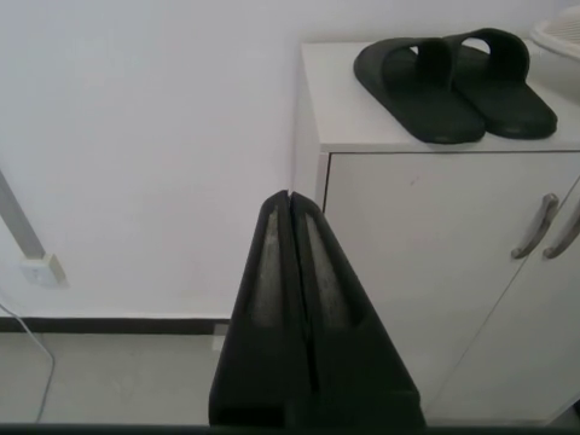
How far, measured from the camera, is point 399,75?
46.6 cm

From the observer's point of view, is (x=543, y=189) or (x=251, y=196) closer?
(x=543, y=189)

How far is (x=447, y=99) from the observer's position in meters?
0.429

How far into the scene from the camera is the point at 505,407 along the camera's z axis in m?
0.841

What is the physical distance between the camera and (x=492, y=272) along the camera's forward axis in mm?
532

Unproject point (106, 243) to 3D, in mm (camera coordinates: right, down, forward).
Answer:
(-418, 59, 863)

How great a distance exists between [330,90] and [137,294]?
764 millimetres

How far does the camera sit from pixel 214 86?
2.129ft

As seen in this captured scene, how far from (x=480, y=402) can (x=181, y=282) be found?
27.65 inches

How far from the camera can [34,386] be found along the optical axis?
96.4 centimetres

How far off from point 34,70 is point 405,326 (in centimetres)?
71.3

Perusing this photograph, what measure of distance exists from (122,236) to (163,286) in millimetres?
189

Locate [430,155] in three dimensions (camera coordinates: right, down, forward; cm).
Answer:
(13.6, -6.1, 39.9)

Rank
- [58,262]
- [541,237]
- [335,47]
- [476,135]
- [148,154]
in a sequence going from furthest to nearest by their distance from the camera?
[58,262]
[148,154]
[335,47]
[541,237]
[476,135]

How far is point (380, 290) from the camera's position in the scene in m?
0.539

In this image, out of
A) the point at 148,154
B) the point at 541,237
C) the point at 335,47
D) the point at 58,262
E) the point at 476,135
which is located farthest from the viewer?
the point at 58,262

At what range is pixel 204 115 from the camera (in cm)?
67.9

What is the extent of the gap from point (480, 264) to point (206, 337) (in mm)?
798

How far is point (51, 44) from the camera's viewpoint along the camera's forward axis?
585 mm

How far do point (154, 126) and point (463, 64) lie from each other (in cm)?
49.0

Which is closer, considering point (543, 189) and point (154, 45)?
point (543, 189)

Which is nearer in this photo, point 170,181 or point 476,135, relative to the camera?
point 476,135

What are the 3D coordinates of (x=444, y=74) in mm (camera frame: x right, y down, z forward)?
(170, -160, 459)
